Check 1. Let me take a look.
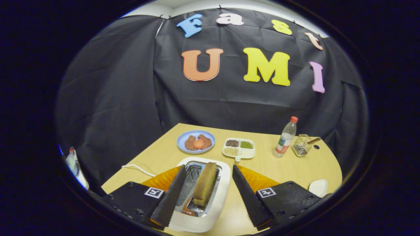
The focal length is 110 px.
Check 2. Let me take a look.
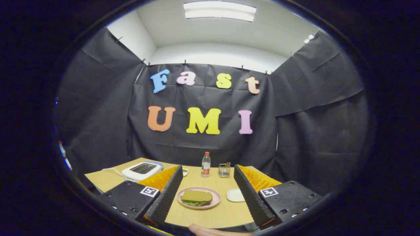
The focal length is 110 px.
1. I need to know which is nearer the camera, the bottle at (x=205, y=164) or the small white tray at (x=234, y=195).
the small white tray
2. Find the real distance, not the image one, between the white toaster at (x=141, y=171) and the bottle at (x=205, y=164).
44.5 cm
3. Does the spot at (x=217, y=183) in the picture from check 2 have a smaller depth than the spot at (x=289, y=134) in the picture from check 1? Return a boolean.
false
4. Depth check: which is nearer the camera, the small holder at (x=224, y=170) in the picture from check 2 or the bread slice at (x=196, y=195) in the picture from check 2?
the bread slice
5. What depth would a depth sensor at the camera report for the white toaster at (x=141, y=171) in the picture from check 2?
32.5 cm
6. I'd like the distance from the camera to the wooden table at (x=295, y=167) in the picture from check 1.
32.7 cm
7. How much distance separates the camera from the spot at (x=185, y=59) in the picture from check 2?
127.4 cm
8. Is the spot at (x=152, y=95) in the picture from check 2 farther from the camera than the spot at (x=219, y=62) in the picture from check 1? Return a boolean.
true
